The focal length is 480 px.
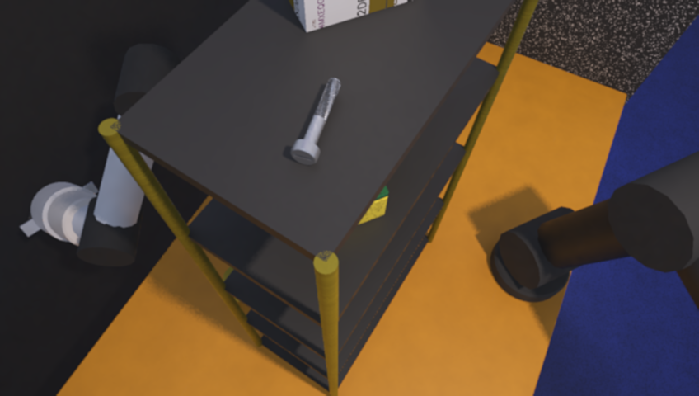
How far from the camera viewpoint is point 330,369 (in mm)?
497

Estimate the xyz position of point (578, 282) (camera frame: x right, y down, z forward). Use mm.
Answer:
(837, 309, 1751)

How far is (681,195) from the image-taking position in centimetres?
46.6

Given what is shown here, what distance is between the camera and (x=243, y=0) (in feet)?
4.090

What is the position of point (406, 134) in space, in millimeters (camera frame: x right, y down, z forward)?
(33, -37, 277)

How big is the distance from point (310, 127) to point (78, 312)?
116.2 cm

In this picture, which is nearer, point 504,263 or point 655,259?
point 655,259

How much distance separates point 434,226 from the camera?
2.727 feet

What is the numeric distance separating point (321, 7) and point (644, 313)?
6.026ft

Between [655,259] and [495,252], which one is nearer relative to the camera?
[655,259]

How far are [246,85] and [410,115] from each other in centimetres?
10.1

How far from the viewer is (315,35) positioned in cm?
31.3

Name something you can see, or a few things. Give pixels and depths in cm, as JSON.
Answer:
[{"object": "bolt", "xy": [307, 146], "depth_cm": 25.4}]

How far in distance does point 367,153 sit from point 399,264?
0.457 metres

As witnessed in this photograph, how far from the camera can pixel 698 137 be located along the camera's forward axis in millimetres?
2075

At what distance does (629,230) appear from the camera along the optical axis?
52.9 cm

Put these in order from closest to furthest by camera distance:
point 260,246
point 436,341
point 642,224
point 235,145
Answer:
1. point 235,145
2. point 260,246
3. point 642,224
4. point 436,341

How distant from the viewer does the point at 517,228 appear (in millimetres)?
777
